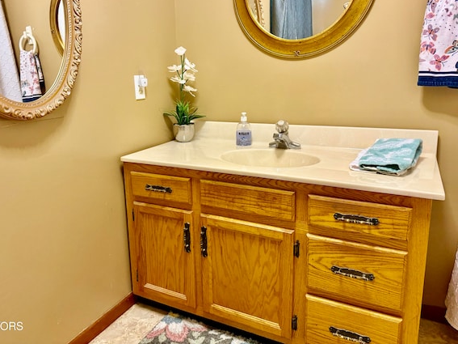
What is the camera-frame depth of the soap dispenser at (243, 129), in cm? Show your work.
Opposite edges: (242, 111), (244, 146)
Real size across the line of sight ≈ 18.2 cm
Size in the image = √((244 − 242)² + (146 − 111)²) = 35 px
Focal length ≈ 360 px
Depth = focal length × real size ÷ size in the image = 360 × 18.2 ÷ 35 = 187.2 cm
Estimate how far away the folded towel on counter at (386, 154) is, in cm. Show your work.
Opposite edges: (349, 167), (422, 141)
Real size across the line of sight ≈ 28.8 cm
Size in the image = √((422 − 349)² + (167 − 141)²) = 77 px
Depth = focal length × real size ÷ size in the image = 360 × 28.8 ÷ 77 = 134.6 cm
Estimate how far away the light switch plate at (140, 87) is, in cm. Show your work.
Opposite edges: (140, 74), (141, 99)
Real size across the line of sight ≈ 13.1 cm
Size in the image = √((141 − 140)² + (99 − 74)²) = 25 px
Depth = focal length × real size ÷ size in the image = 360 × 13.1 ÷ 25 = 188.6 cm
